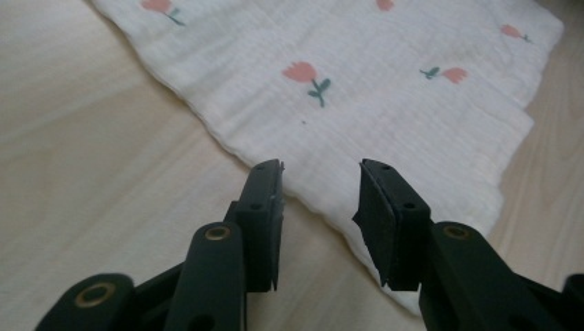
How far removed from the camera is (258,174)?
9.1 cm

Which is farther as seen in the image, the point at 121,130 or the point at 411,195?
the point at 121,130

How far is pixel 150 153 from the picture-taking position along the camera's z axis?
0.12 meters

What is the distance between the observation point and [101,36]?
141 mm

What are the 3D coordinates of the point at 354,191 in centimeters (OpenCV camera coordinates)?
(2.8, 1.1, 13.1)

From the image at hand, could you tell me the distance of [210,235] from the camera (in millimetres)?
69

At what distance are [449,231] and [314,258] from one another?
59 mm

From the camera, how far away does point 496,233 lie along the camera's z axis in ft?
0.46

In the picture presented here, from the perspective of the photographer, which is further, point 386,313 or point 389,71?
point 389,71

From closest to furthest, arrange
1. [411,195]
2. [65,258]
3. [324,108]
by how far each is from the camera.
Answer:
[411,195] < [65,258] < [324,108]

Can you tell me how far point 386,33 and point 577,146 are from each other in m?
0.14

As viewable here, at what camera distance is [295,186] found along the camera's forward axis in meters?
0.13

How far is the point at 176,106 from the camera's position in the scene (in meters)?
0.13

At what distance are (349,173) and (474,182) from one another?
6.9cm

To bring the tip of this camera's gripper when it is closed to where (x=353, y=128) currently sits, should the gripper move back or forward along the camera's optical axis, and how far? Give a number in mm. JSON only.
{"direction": "forward", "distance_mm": 38}

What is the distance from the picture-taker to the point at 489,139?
16.8cm

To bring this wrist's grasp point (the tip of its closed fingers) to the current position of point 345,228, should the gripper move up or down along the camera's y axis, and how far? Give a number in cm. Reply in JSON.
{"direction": "down", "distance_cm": 2.0}

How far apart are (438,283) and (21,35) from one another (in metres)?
0.19

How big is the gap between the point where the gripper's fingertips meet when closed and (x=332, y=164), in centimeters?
2.8

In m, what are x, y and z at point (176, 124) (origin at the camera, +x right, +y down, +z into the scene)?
(-0.049, -0.017, 0.129)

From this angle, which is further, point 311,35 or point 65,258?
point 311,35

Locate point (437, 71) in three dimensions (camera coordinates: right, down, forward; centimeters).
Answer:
(9.1, -5.8, 18.4)

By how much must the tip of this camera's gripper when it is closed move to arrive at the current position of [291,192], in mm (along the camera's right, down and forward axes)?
(-10, 5, 15)

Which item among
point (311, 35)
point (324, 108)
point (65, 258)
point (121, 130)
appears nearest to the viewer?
point (65, 258)

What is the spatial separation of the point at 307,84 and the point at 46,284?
0.13 metres

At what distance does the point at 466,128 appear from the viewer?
0.551 ft

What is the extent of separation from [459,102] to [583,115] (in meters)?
0.10
